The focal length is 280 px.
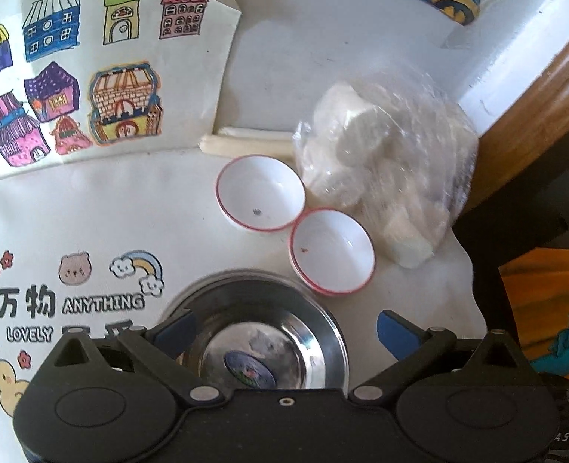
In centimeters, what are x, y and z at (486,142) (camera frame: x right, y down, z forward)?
(28.4, -13.0, 30.5)

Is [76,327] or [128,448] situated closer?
[128,448]

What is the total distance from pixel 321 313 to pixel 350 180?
130 millimetres

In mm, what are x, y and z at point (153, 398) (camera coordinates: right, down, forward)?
(-31, 38, 51)

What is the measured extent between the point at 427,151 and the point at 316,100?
0.144 meters

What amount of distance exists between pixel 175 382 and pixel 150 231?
221 mm

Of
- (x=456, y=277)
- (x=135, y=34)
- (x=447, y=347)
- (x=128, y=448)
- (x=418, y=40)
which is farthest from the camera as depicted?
(x=456, y=277)

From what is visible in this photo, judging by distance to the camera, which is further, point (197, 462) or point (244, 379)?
point (244, 379)

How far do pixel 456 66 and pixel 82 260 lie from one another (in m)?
0.488

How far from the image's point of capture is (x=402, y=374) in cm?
6.4

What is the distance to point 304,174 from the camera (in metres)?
0.277

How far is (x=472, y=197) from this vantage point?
1.142ft

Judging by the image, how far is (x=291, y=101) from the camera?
293 mm

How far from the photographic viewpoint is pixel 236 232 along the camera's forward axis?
277mm

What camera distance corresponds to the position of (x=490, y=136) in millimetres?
297

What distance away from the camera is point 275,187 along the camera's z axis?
0.945ft

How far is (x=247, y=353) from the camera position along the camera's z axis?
22.1 centimetres

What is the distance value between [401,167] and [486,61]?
0.253 meters

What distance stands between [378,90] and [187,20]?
176 mm

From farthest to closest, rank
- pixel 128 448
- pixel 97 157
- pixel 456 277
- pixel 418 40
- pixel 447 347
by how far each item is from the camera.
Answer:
pixel 456 277, pixel 97 157, pixel 418 40, pixel 447 347, pixel 128 448

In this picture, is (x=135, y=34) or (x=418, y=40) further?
(x=418, y=40)

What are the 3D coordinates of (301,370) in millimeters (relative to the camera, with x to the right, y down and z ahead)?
(15, 123, 226)

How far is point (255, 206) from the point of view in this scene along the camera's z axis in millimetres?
286
